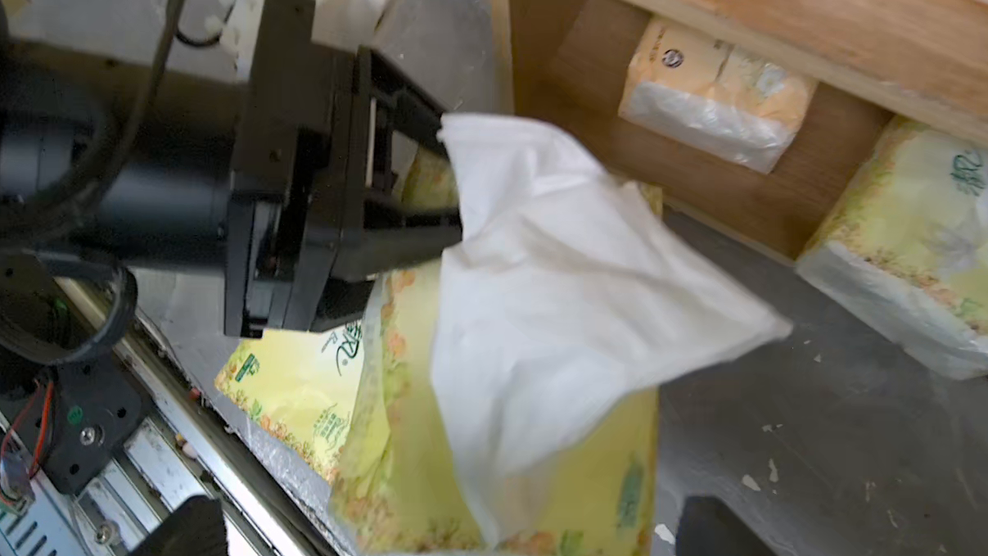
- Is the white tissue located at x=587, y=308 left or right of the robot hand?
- right
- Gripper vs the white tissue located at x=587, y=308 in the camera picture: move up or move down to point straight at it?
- up
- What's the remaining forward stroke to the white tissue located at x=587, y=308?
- 1.6 in
